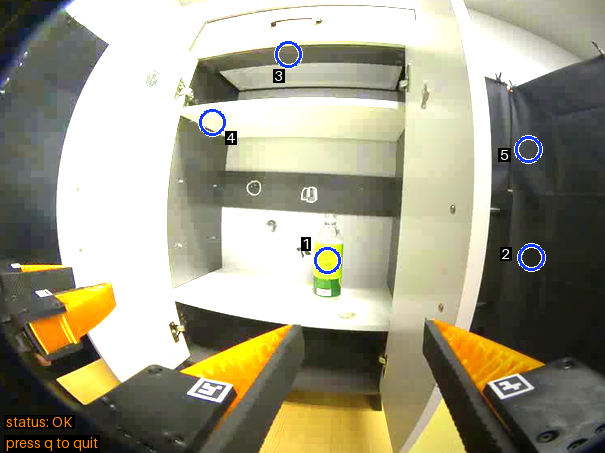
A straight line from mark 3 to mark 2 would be 44.6 inches long.
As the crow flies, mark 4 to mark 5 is 46.6 inches.
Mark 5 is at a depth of 29.7 inches.
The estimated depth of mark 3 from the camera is 17.3 inches.
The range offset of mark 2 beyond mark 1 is 7.1 inches.
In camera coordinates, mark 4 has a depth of 21.2 inches.
